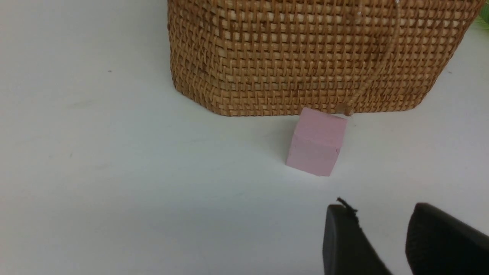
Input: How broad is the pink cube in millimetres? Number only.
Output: 34
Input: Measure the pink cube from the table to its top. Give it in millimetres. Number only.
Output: 36
